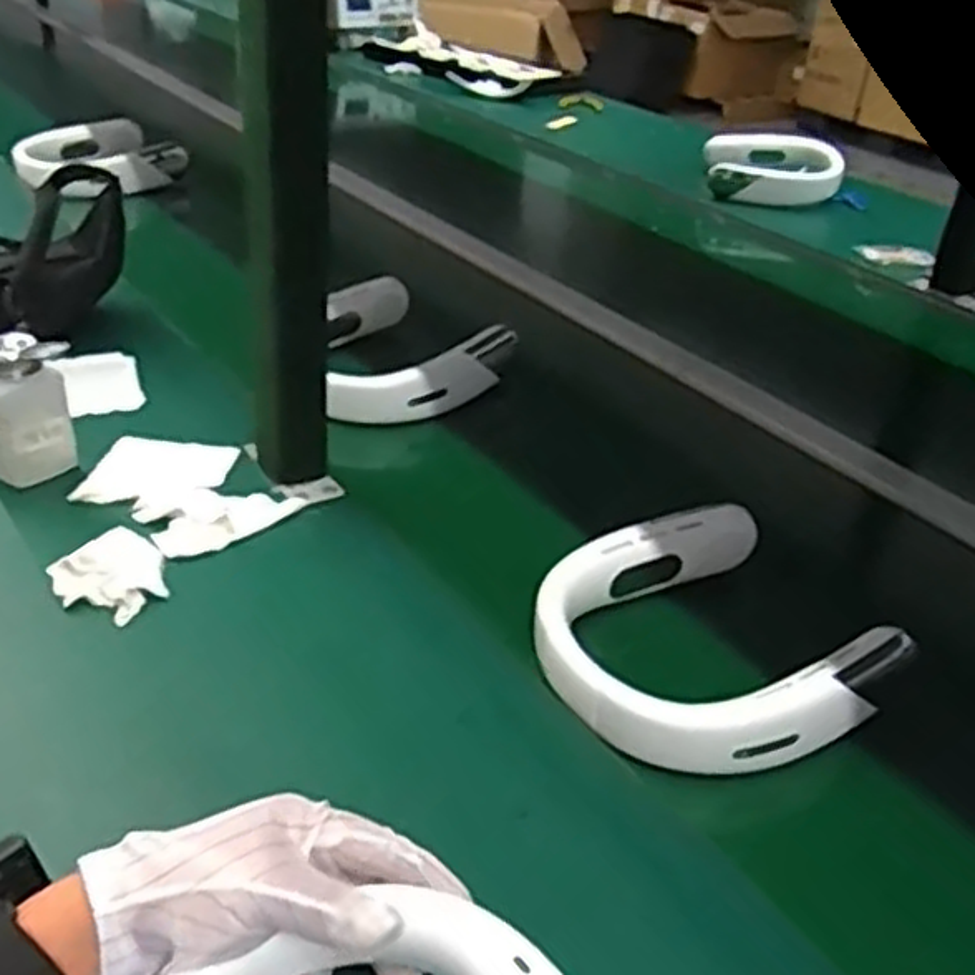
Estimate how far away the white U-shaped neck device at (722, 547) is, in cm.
63.9
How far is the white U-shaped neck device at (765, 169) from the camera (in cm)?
160.2
